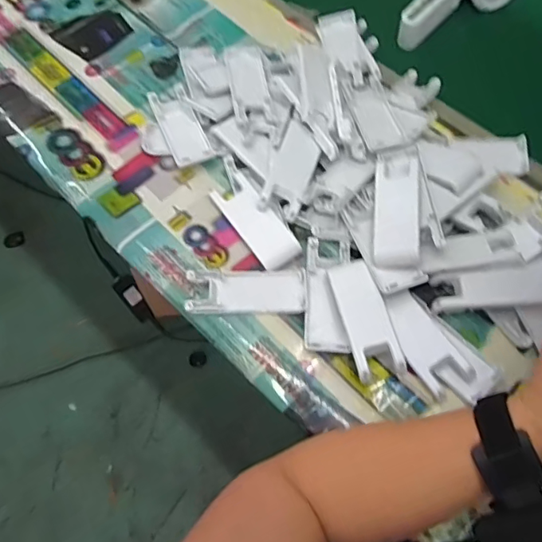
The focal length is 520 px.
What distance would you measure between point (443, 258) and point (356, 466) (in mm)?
191

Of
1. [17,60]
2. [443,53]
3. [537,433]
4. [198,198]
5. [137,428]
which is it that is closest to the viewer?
[537,433]

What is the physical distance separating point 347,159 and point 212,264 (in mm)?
167

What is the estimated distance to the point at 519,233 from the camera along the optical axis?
0.473 metres

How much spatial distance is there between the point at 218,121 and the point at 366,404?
0.307 meters

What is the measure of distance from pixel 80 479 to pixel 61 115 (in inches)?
32.44

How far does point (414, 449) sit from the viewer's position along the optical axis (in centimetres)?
38.2

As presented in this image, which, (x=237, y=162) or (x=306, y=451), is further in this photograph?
(x=237, y=162)

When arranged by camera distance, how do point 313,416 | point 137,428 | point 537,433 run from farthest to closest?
point 137,428 → point 313,416 → point 537,433

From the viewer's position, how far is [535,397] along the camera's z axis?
1.059ft

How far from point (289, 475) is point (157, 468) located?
79.7cm

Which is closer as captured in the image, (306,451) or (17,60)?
(306,451)

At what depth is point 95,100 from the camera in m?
0.569

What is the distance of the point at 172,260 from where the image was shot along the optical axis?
18.93 inches

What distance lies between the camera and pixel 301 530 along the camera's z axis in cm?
32.1

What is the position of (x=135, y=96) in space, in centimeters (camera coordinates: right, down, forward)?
(-14.9, -19.2, 57.4)

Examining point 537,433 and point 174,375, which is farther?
point 174,375

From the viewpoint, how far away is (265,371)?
0.442 meters

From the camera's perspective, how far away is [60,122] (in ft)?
1.813

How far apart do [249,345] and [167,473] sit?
2.433 ft

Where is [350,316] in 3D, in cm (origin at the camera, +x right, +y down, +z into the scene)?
(6.7, 3.8, 43.9)

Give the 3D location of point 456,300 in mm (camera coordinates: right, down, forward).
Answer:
(156, 25, 440)

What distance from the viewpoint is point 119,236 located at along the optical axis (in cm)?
49.7
